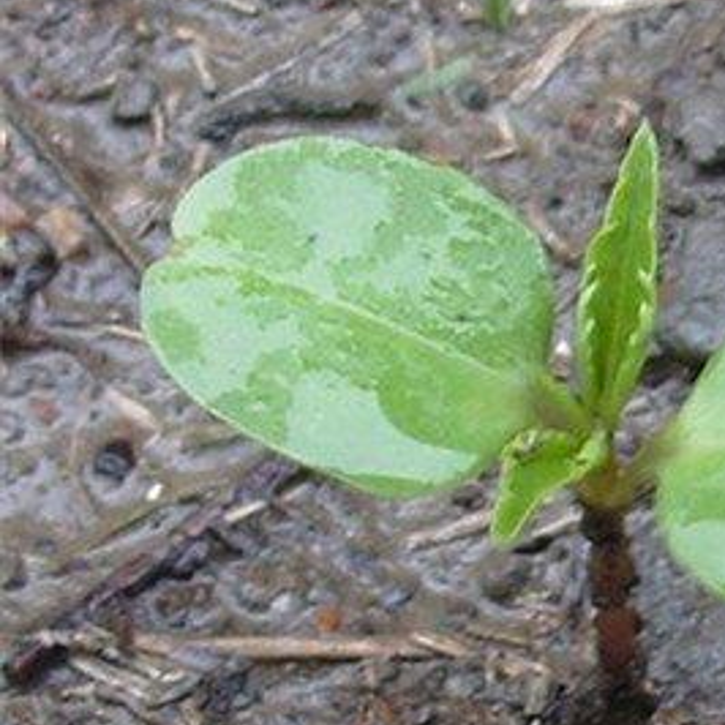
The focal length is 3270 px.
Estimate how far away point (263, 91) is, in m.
0.23
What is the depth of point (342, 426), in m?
0.17
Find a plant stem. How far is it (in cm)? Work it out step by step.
Position in the image: (614, 600)
Opposite edges: (603, 511), (625, 693)
Apparent size = sqrt((625 - 603)^2 + (693 - 511)^2) = 183 px
True size ≈ 1.1 cm
Distance from the camera = focal length * true size / apparent size = 3270 * 1.1 / 183 = 19.7 cm
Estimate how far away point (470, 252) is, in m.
0.18
